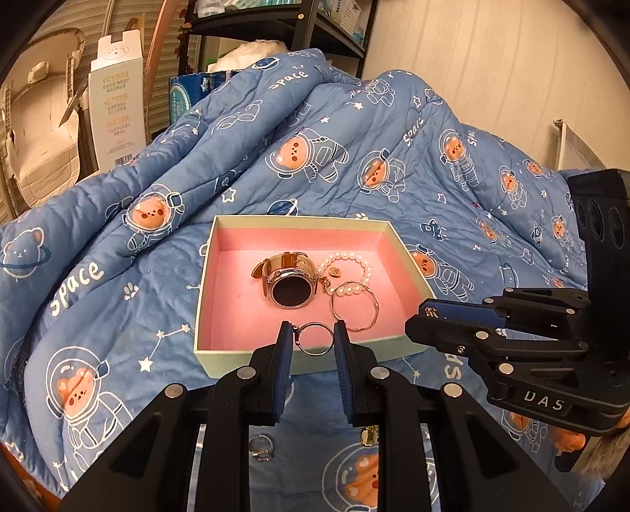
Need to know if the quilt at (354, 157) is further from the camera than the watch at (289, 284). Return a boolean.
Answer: true
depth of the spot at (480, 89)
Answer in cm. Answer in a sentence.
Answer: The z-distance from the camera to the spot at (480, 89) is 77.9 cm.
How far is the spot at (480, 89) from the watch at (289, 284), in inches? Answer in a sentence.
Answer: Taking depth into account, the spot at (480, 89) and the watch at (289, 284) are 55.9 in apart.
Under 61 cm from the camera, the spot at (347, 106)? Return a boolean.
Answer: true
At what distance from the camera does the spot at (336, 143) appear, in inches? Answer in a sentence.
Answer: The camera is separated from the spot at (336, 143) by 11.9 in.
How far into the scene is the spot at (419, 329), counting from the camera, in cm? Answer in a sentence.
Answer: The range from the camera to the spot at (419, 329) is 12.8 cm.
